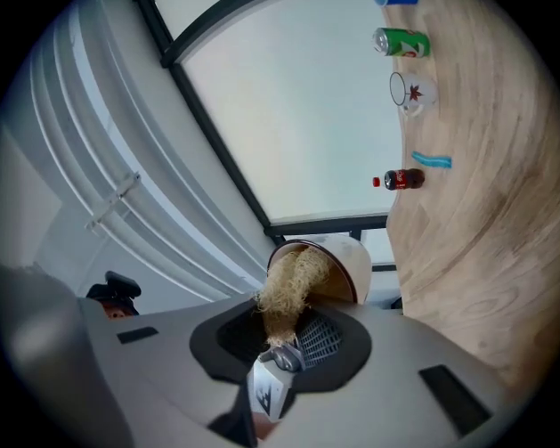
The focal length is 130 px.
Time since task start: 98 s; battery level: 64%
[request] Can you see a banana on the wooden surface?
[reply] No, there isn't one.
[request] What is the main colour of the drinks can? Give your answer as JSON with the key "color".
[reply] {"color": "green"}
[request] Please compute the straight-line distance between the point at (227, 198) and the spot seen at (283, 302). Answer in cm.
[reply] about 104 centimeters
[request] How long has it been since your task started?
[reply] 98 s
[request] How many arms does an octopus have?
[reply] Eight arms
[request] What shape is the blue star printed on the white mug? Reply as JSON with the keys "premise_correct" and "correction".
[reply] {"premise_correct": false, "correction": "The mug has a red leaf on it, not a blue star."}
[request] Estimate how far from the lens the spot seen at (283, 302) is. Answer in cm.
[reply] about 9 centimeters
